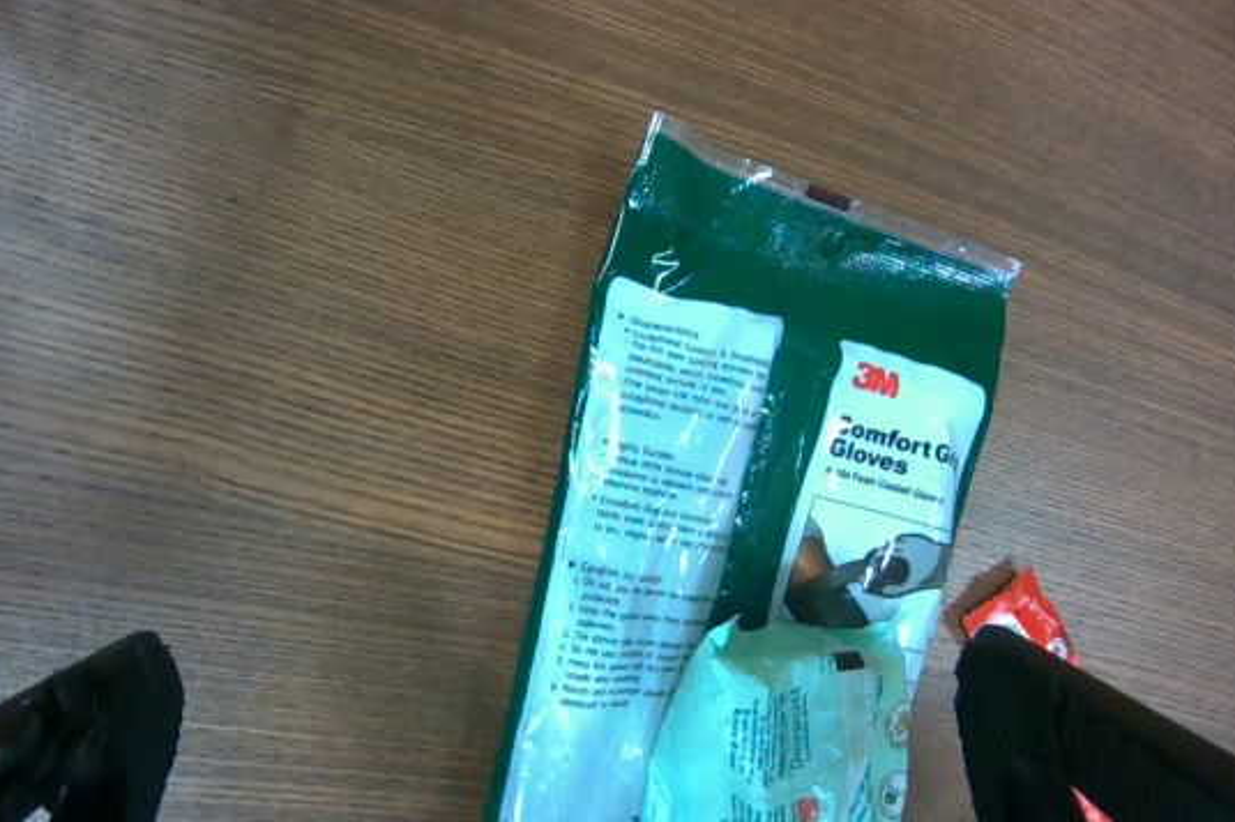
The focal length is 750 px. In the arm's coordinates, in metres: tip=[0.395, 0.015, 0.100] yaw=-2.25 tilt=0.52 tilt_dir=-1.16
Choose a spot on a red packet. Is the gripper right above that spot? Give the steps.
Red packet: at (1017, 611)
Going straight down, the gripper lands at: (463, 534)
Offset right in the picture: about 0.184 m
Offset up in the picture: about -0.032 m
Picture right, in the arm's axes = (cos(yaw), sin(yaw)) = (cos(-2.25), sin(-2.25)) = (-0.628, -0.778)
Picture up, in the arm's axes = (-sin(yaw), cos(yaw)) = (0.778, -0.628)
Move = offset right * picture right + offset up * picture up = 0.184 * (-0.628, -0.778) + (-0.032) * (0.778, -0.628) = (-0.140, -0.123) m
Target = tip + move = (0.395, 0.015) + (-0.140, -0.123) = (0.255, -0.108) m
Length of the move = sqrt((-0.140)^2 + (-0.123)^2) = 0.186 m
Lined up (within 0.02 m)? 0.186 >= 0.02, so no
